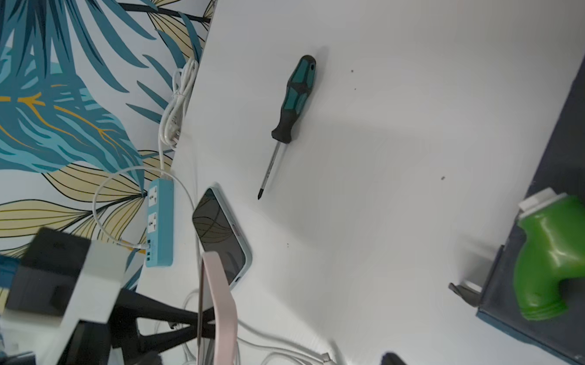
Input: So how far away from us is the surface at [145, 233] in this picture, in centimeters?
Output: 66.7 centimeters
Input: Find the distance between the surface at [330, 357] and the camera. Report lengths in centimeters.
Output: 29.7 centimeters
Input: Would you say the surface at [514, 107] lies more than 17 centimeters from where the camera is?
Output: Yes
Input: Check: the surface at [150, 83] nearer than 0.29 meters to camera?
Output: No
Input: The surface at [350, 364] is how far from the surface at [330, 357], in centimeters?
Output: 2.3 centimeters
